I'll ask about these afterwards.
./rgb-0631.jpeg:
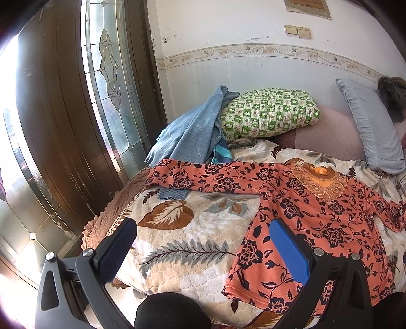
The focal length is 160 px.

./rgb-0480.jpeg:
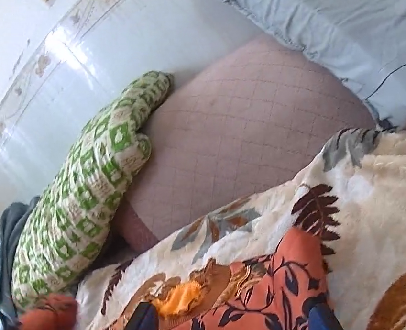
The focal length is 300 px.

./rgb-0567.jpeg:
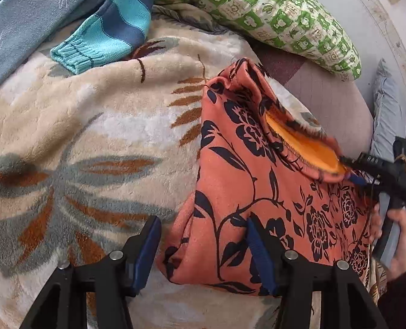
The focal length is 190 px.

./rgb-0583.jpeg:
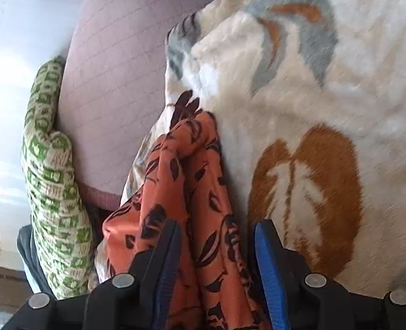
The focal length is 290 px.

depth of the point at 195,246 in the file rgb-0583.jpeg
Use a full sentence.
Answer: The point at 195,246 in the file rgb-0583.jpeg has a depth from the camera of 7.8 inches.
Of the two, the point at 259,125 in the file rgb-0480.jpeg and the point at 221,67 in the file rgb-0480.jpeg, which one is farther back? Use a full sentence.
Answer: Comparing the point at 259,125 in the file rgb-0480.jpeg with the point at 221,67 in the file rgb-0480.jpeg, the object at greater depth is the point at 221,67 in the file rgb-0480.jpeg.
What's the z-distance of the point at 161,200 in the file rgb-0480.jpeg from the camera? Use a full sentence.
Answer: Seen from the camera, the point at 161,200 in the file rgb-0480.jpeg lies at a depth of 20.8 inches.
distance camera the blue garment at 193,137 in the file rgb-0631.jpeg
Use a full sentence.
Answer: The blue garment at 193,137 in the file rgb-0631.jpeg appears at a camera distance of 25.2 inches.
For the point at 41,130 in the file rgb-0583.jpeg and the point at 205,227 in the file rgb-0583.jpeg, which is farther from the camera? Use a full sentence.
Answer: Between the point at 41,130 in the file rgb-0583.jpeg and the point at 205,227 in the file rgb-0583.jpeg, the more distant from the lens is the point at 41,130 in the file rgb-0583.jpeg.
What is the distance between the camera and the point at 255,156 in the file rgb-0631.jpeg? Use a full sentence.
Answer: The estimated depth of the point at 255,156 in the file rgb-0631.jpeg from the camera is 24.8 inches.
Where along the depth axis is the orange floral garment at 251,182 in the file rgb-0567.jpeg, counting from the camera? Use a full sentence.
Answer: From the lens, the orange floral garment at 251,182 in the file rgb-0567.jpeg is about 5.2 inches away.
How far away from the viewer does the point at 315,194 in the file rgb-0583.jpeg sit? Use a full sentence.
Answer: In camera coordinates, the point at 315,194 in the file rgb-0583.jpeg has a depth of 6.6 inches.
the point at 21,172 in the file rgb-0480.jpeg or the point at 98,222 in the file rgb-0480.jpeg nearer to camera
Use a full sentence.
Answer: Of the point at 21,172 in the file rgb-0480.jpeg and the point at 98,222 in the file rgb-0480.jpeg, the one in front from the camera's view is the point at 98,222 in the file rgb-0480.jpeg.
